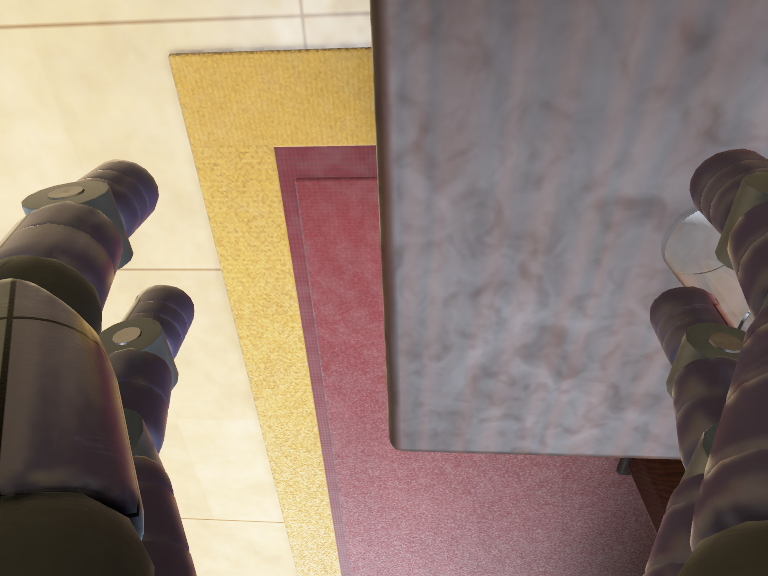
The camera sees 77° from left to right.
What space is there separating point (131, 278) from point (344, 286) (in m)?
0.511

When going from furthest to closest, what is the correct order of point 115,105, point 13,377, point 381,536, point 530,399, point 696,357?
point 381,536
point 115,105
point 530,399
point 696,357
point 13,377

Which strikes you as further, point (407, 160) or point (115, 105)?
point (115, 105)

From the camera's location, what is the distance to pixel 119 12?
83.5 cm

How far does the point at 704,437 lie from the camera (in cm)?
10.2

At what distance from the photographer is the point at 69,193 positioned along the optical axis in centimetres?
11.6

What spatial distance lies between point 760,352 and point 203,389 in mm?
1394

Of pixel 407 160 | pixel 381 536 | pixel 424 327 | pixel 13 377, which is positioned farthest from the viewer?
pixel 381 536

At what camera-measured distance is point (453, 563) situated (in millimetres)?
1674

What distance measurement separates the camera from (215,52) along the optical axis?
0.851 metres

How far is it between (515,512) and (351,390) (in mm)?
697

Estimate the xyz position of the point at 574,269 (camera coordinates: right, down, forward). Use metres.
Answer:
(0.148, -0.014, 0.372)

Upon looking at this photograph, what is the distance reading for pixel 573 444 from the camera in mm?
476

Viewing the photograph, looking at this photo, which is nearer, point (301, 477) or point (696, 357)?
point (696, 357)

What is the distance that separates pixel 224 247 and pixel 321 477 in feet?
2.633

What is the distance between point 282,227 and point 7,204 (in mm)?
612

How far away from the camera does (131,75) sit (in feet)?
2.919

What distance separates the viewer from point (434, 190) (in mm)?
345

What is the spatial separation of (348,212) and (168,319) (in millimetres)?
851

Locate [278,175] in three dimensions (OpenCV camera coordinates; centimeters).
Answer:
(-21.2, -22.6, 96.3)

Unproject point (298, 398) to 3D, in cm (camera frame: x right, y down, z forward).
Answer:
(-23.1, 29.8, 129.2)

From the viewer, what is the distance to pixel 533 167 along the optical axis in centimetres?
33.1

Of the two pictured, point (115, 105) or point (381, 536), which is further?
point (381, 536)
